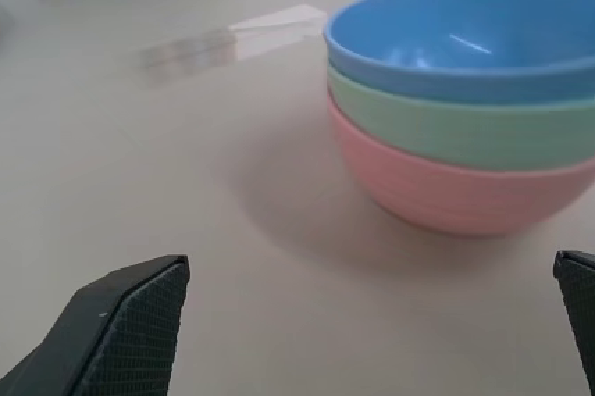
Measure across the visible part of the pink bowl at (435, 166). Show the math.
Actual size ~ 9.7 cm
Edge pixels: (343, 154), (587, 188)
Size in the image = sqrt((587 - 343)**2 + (188 - 154)**2) = 246 px
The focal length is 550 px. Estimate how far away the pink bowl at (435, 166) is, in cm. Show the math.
Distance = focal length * actual size / size in the image = 550 * 9.7 / 246 = 21.7 cm
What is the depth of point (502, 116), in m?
0.182
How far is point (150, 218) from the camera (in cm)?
26.1
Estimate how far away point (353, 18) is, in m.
0.261
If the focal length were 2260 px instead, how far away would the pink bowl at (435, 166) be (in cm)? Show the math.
Distance = focal length * actual size / size in the image = 2260 * 9.7 / 246 = 89.1 cm
